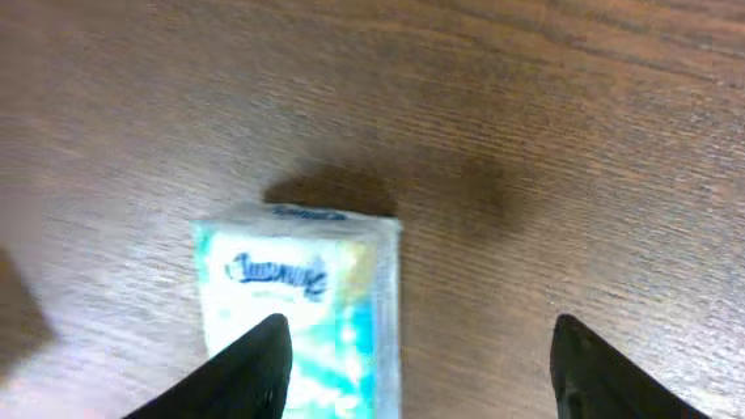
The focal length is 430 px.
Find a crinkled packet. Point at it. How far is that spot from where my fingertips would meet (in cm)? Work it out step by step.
Where the fingertips would meet: at (414, 337), depth ≈ 9.5 cm
Crinkled packet: at (295, 261), depth ≈ 10.7 cm
Ahead = object depth - fingertip depth = 10.7 - 9.5 = 1.2 cm
Right of the fingertips ≈ -3.0 cm
Down from the fingertips ≈ -1.5 cm
Total distance = sqrt(ahead^2 + right^2 + down^2) = sqrt(1.2^2 + (-3.0)^2 + (-1.5)^2) = 3.6 cm
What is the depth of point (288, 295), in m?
0.109
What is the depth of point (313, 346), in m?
0.110
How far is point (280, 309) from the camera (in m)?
0.110
